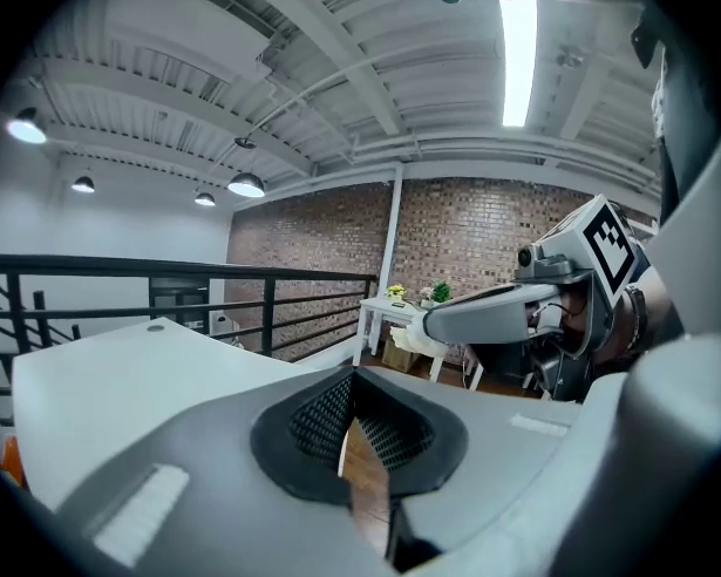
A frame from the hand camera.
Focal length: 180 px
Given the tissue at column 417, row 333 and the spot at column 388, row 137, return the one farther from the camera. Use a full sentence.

From the camera's viewpoint, the farther of the tissue at column 417, row 333 and the spot at column 388, row 137 is the spot at column 388, row 137.

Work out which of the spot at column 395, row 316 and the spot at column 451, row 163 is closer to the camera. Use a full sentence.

From the camera's viewpoint, the closer of the spot at column 395, row 316 and the spot at column 451, row 163 is the spot at column 395, row 316.

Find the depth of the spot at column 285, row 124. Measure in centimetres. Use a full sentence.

The z-distance from the camera to the spot at column 285, row 124 is 200 centimeters.

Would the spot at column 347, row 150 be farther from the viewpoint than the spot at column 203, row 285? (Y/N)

N

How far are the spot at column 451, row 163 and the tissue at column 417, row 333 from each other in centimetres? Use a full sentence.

The actual distance between the spot at column 451, row 163 and the tissue at column 417, row 333 is close to 271 centimeters.

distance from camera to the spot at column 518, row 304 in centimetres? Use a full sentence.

Along the camera's viewing axis, the spot at column 518, row 304 is 9 centimeters out.

